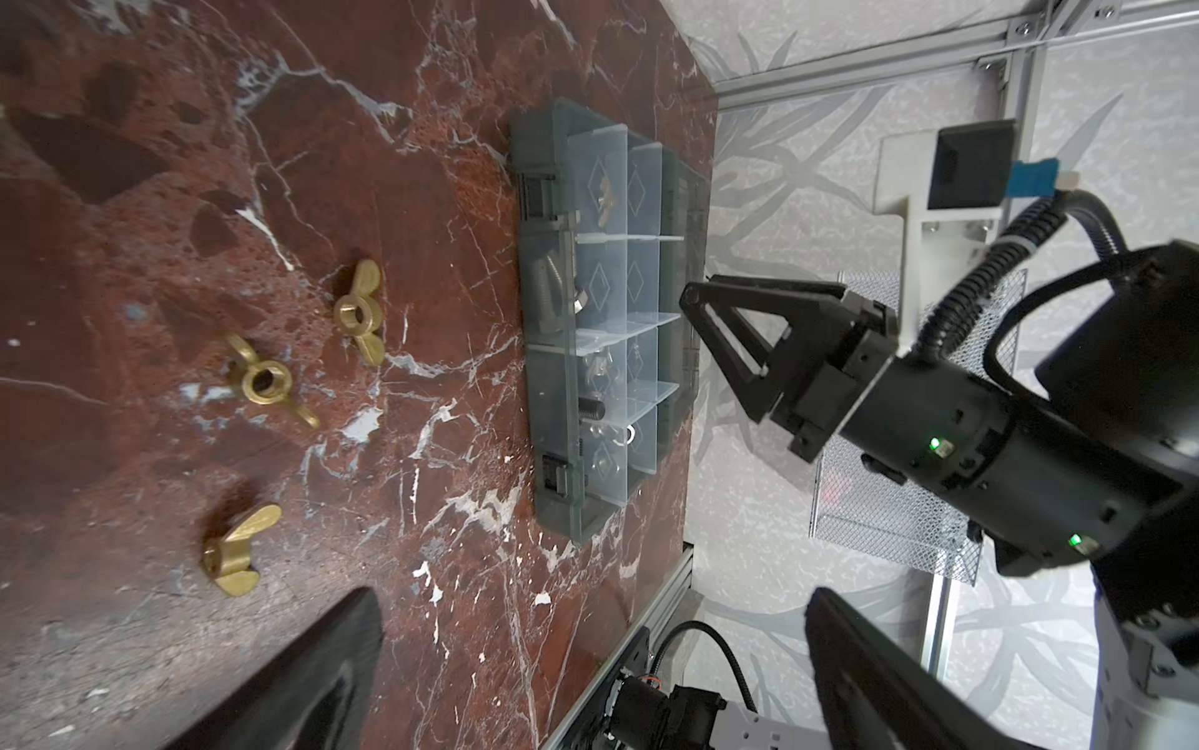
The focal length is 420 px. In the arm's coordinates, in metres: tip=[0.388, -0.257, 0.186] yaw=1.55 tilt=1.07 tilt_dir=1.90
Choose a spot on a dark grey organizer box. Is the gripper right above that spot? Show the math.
Dark grey organizer box: pixel (614, 214)
Where the gripper would land: (252, 468)
Offset right in the image ≈ 0.222 m
Offset up in the image ≈ 0.126 m
Image right, in the arm's axes = (cos(yaw), sin(yaw)) = (cos(1.55), sin(1.55)) = (0.021, 1.000)
Image up, in the arm's axes = (-sin(yaw), cos(yaw)) = (-1.000, 0.021)
Move = offset right × image right + offset up × image up = 0.222 × (0.021, 1.000) + 0.126 × (-1.000, 0.021) = (-0.121, 0.225) m
Goal = tip + move = (0.388, -0.257) + (-0.121, 0.225) = (0.267, -0.032) m
Distance to move = √((-0.121)² + 0.225²) = 0.255 m
Lined up (within 0.02 m)? 0.255 ≥ 0.02, so no
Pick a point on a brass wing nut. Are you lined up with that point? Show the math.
Brass wing nut: pixel (226, 550)
Where the gripper would land: (252, 468)
Offset right in the image ≈ -0.014 m
Offset up in the image ≈ -0.024 m
Image right, in the arm's axes = (cos(yaw), sin(yaw)) = (cos(1.55), sin(1.55)) = (0.021, 1.000)
Image up, in the arm's axes = (-sin(yaw), cos(yaw)) = (-1.000, 0.021)
Move = offset right × image right + offset up × image up = -0.014 × (0.021, 1.000) + (-0.024) × (-1.000, 0.021) = (0.024, -0.015) m
Goal = tip + move = (0.388, -0.257) + (0.024, -0.015) = (0.412, -0.272) m
Distance to move = √(0.024² + (-0.015)²) = 0.028 m
Lined up (within 0.02 m)? 0.028 ≥ 0.02, so no
